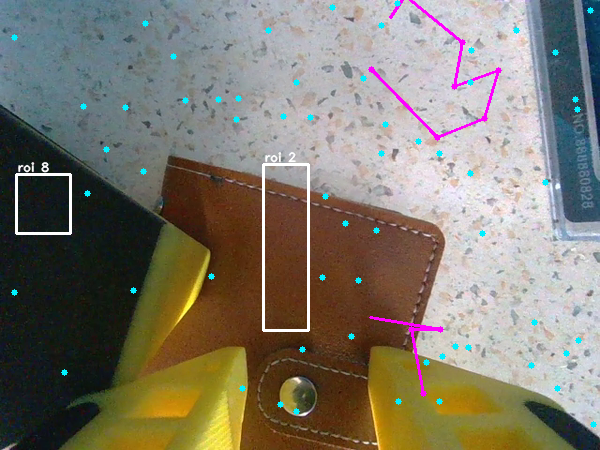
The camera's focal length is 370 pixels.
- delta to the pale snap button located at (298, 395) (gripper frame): left by 0.2 centimeters; down by 1.1 centimeters; back by 0.0 centimeters
